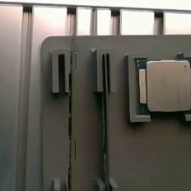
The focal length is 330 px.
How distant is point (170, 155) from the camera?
29.5 centimetres

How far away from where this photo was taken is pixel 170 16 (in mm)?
303

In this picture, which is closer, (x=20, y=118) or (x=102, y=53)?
(x=102, y=53)

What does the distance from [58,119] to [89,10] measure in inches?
4.04

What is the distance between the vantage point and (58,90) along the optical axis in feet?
0.851

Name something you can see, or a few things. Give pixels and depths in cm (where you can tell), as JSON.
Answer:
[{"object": "processor chip", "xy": [169, 85], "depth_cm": 28.0}, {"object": "ram", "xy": [72, 123]}]

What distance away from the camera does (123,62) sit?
0.288 meters

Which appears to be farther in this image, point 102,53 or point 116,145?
point 116,145

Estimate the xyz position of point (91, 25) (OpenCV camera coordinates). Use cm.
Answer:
(-0.4, -6.4, 29.3)

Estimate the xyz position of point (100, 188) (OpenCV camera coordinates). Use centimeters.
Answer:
(0.4, 7.5, 27.1)

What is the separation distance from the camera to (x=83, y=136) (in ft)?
0.932

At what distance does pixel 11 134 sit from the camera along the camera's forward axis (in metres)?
0.282

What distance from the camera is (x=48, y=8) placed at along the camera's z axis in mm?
287

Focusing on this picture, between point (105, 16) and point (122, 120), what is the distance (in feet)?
0.309

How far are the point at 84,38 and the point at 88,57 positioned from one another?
0.057 feet

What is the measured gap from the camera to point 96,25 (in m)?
0.294

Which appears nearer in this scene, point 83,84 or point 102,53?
point 102,53

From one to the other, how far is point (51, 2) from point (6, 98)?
0.314 feet
